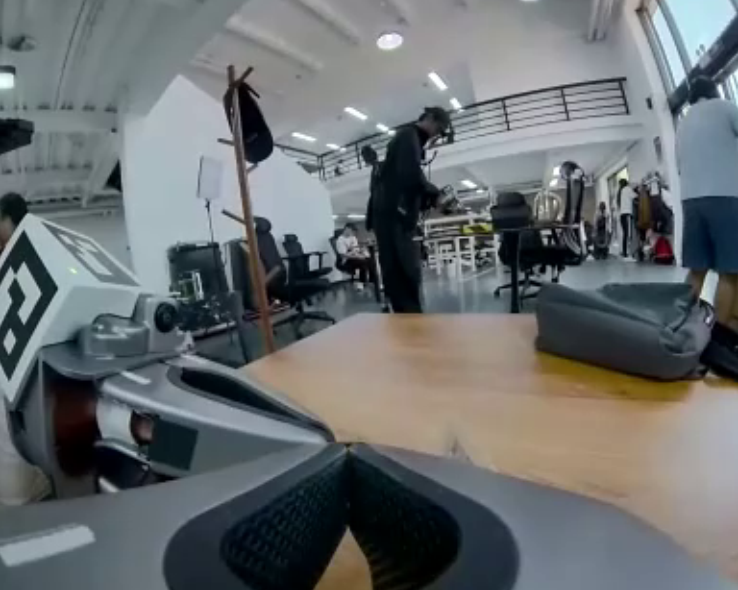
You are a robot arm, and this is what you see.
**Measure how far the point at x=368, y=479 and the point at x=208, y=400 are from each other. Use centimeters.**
7.9 cm or so.

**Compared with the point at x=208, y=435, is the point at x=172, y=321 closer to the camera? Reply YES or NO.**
NO

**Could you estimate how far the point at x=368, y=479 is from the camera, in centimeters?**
Close to 8.8 cm.

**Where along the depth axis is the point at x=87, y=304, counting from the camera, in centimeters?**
Approximately 11.5 cm.

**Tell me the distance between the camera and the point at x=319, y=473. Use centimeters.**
Its depth is about 8.4 cm.

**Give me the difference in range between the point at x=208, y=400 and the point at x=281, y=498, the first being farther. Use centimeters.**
The point at x=208, y=400 is 4.8 cm farther back.

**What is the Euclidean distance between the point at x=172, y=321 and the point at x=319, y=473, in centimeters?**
It's about 13.7 cm.

